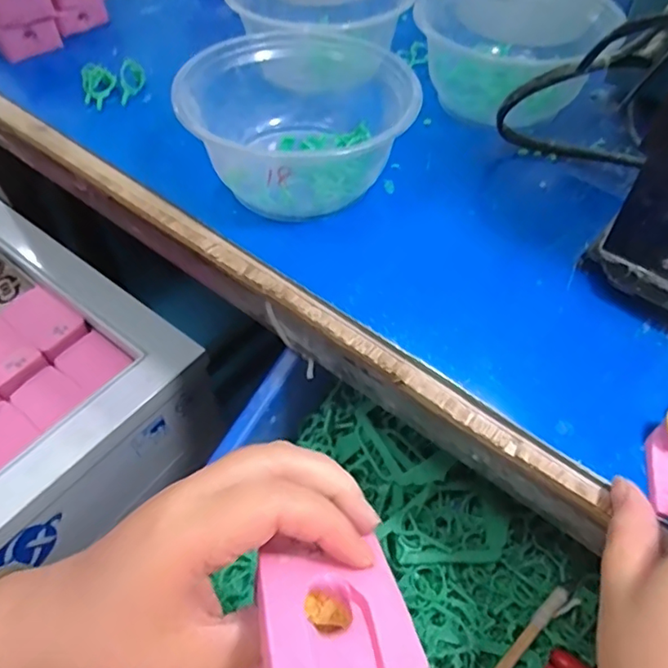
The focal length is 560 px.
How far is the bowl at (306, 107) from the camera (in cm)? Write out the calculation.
Endpoints: (171, 105), (421, 105)
Physical span ≈ 15.3 cm
Apparent span = 421 - 171 = 250 px
Distance from the camera = focal length · physical span / apparent span = 560 · 15.3 / 250 = 34.3 cm
